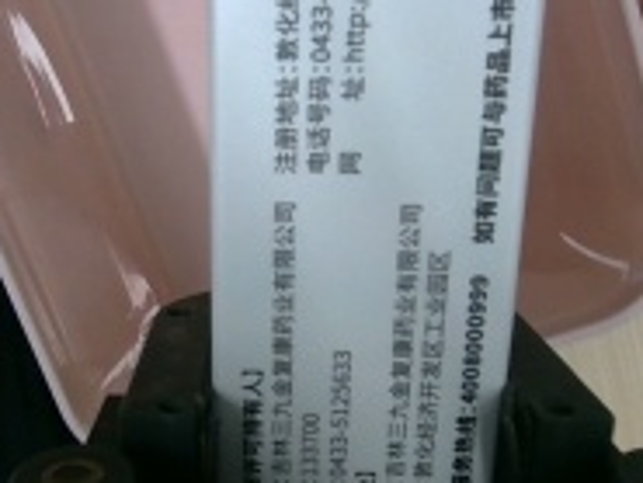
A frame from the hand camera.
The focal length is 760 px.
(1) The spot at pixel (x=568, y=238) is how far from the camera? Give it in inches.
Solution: 8.8 inches
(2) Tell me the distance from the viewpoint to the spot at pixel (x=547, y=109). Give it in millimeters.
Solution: 231 millimeters
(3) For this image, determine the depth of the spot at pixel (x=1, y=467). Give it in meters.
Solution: 0.391 meters
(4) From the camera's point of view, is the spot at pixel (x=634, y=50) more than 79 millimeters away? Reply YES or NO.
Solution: YES
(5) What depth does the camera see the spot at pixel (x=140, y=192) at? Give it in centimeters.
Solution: 30.1 centimeters
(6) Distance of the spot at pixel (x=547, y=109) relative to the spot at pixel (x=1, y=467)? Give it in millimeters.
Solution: 331 millimeters
